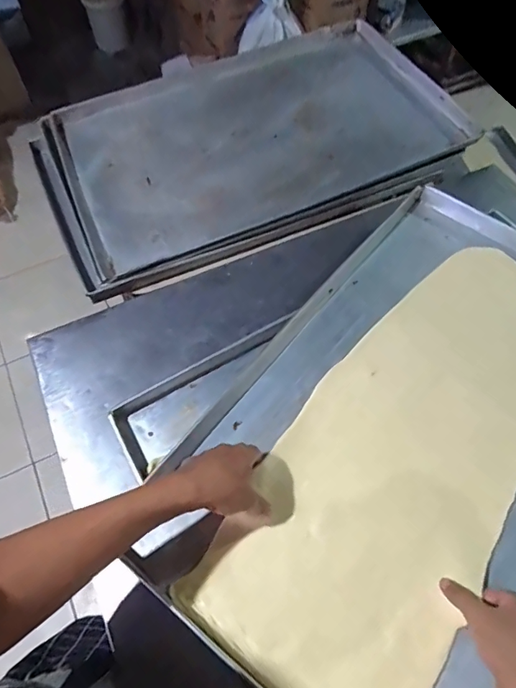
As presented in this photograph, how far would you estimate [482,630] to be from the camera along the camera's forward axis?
1.397 feet

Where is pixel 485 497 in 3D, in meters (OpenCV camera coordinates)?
(0.264, 0.178, 0.539)

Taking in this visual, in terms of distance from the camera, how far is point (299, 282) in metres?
0.766

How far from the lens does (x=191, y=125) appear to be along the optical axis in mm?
928

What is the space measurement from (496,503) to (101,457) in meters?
0.485

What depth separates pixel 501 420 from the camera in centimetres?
56.4

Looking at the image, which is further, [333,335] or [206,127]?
[206,127]

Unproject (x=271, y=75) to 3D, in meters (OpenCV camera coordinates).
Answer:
(0.030, -0.583, 1.012)

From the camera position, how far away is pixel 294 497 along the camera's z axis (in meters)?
0.552

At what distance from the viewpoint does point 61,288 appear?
193.7cm

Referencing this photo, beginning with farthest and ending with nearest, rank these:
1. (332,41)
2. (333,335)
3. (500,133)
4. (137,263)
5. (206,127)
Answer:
(500,133)
(332,41)
(206,127)
(137,263)
(333,335)

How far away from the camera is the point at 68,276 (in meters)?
1.936

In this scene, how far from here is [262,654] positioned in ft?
1.583

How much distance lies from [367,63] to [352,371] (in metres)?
0.756

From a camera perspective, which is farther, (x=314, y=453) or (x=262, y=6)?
(x=262, y=6)

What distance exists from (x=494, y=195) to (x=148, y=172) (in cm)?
62.9

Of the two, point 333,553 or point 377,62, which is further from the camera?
point 377,62

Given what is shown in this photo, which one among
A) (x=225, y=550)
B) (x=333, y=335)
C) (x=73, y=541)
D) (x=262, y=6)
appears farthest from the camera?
(x=262, y=6)

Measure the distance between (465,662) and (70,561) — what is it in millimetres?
402

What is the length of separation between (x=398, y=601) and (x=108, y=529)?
32.2 centimetres

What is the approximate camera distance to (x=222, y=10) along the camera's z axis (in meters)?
1.994

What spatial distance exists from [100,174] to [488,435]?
76.5 centimetres

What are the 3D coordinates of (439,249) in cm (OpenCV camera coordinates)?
(29.6, -15.4, 76.1)
